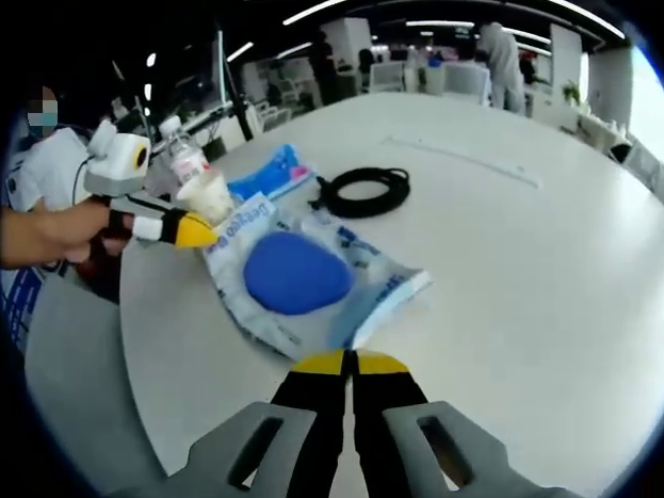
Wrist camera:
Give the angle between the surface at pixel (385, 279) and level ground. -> 20°
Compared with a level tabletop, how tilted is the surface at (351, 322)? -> 37°
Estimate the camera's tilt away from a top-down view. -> 45°
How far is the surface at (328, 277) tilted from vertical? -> 88°
